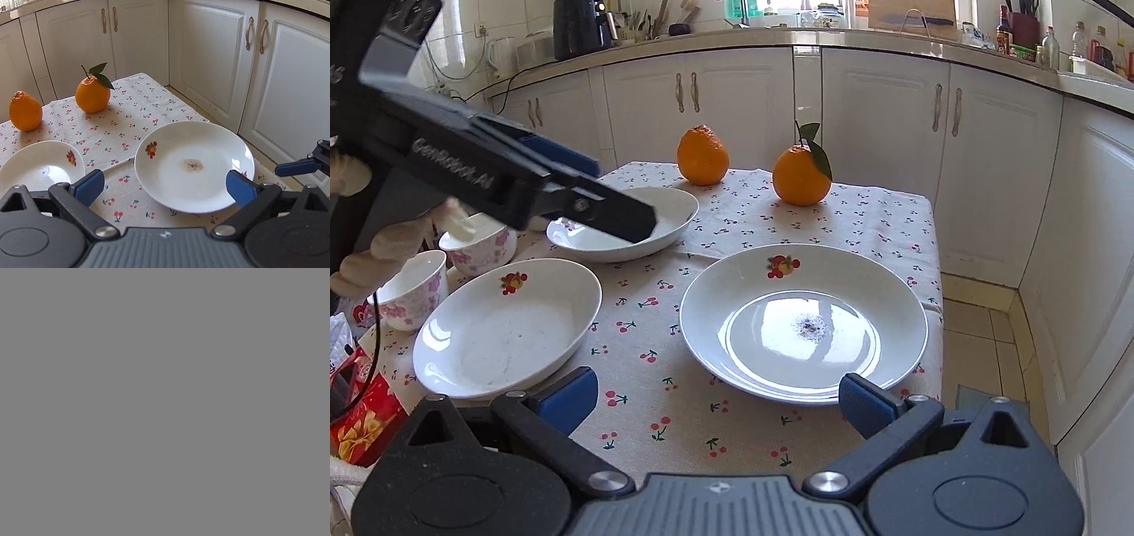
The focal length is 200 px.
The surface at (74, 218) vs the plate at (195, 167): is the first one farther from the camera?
no
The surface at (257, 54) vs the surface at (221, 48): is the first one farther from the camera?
no
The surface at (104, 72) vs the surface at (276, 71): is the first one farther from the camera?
yes
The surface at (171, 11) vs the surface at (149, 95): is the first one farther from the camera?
yes
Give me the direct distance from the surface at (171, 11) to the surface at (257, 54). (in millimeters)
638 mm
